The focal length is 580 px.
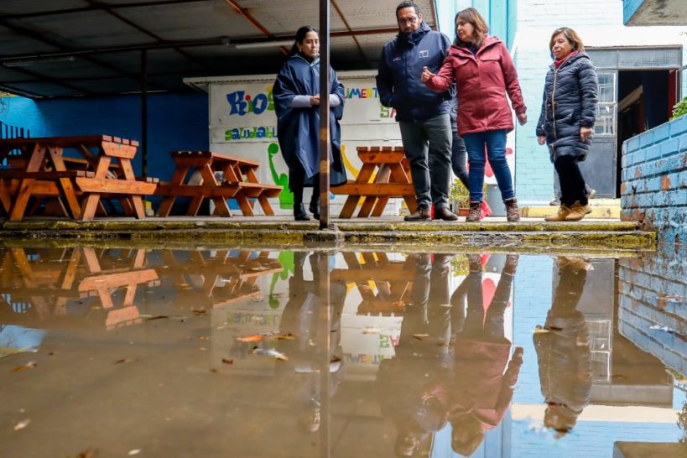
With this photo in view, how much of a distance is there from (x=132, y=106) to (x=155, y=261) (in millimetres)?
10922

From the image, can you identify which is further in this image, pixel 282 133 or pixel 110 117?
pixel 110 117

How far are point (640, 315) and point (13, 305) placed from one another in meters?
2.15

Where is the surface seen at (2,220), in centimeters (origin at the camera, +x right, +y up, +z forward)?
(-352, 9, 616)

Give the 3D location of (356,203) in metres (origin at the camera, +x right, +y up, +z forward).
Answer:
(0.16, 0.31, 7.05)

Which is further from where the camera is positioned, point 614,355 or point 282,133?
point 282,133

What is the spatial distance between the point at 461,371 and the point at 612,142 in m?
10.8

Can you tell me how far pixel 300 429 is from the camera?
0.94m

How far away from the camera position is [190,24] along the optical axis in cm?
872

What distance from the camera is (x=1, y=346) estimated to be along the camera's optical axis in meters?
1.53

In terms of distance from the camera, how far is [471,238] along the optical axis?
14.8ft

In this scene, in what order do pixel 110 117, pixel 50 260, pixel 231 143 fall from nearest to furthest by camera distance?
pixel 50 260
pixel 231 143
pixel 110 117

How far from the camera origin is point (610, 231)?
4.50 m

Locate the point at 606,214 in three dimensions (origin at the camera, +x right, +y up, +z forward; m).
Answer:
(4.57, 0.26, 9.77)

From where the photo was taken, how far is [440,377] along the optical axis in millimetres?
1191

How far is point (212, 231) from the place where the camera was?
16.9ft

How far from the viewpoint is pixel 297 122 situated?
5549mm

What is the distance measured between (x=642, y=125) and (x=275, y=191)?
384 inches

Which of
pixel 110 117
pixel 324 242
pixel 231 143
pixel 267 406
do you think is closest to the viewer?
pixel 267 406

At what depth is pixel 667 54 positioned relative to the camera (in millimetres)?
10398

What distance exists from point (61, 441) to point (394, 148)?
243 inches

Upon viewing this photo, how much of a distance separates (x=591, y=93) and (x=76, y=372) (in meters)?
4.57

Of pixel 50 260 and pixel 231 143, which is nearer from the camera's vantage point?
pixel 50 260
